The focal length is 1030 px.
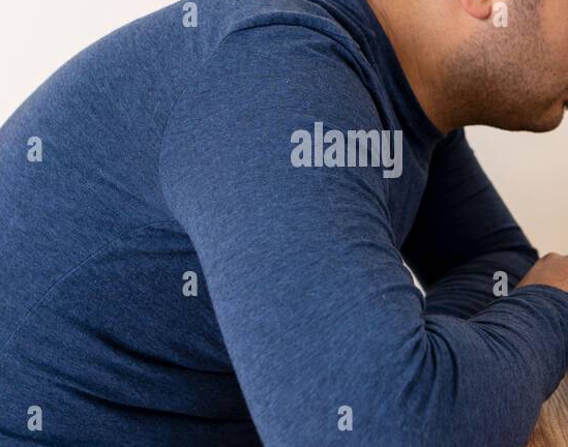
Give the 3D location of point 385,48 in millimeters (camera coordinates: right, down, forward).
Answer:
(93, -161, 937)

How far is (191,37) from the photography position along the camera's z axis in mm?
760

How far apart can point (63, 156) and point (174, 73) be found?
0.43 feet

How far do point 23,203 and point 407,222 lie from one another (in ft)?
1.29

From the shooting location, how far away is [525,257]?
120cm

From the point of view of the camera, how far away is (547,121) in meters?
1.02

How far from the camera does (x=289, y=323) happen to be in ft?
2.02

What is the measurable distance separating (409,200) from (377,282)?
398 mm

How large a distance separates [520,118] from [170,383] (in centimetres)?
43

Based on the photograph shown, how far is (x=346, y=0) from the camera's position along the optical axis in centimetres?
93

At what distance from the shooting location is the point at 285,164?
25.7 inches

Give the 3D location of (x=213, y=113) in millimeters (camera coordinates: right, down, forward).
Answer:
(-47, -74, 695)

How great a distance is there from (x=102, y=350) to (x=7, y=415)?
0.10 meters

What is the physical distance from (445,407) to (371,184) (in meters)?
0.16

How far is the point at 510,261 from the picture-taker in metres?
1.18

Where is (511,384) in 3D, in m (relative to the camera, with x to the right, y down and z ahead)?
(0.15, 0.11, 0.68)

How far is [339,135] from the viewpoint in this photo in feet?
2.22

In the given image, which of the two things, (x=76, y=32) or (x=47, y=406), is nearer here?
(x=47, y=406)

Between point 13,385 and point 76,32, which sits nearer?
point 13,385

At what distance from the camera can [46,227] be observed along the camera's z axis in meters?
0.83

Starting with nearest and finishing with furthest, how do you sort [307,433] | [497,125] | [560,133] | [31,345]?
[307,433] → [31,345] → [497,125] → [560,133]

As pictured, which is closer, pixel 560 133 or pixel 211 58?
pixel 211 58

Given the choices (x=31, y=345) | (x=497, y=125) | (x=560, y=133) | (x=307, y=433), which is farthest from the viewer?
(x=560, y=133)
